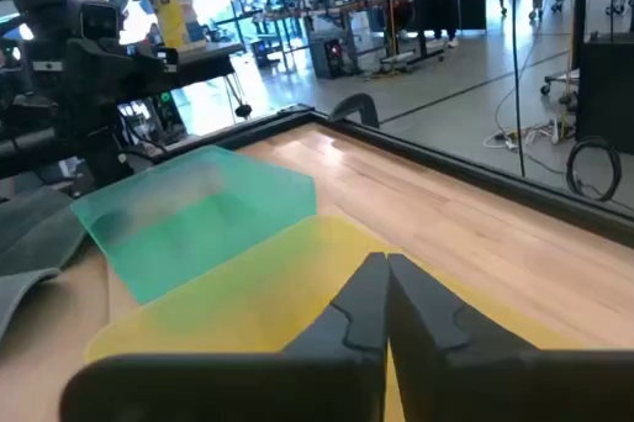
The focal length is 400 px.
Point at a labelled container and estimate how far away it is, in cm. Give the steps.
Position in the image: (183, 37)
Edges: (157, 18), (192, 6)
Size in pixels = sqrt((192 - 157)^2 + (18 - 6)^2) = 37 px
Physical size: about 10.2 cm
Distance = focal length * physical size / size in pixels = 400 * 10.2 / 37 = 110.3 cm
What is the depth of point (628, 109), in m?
2.016
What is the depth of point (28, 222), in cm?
50.1
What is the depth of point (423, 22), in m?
4.591
